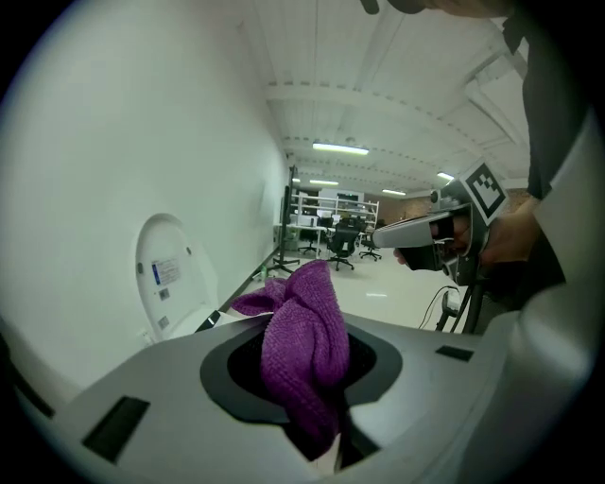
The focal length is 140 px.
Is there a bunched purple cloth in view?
yes
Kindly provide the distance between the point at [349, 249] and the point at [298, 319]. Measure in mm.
approximately 2720 millimeters
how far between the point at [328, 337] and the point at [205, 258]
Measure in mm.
approximately 796 millimeters
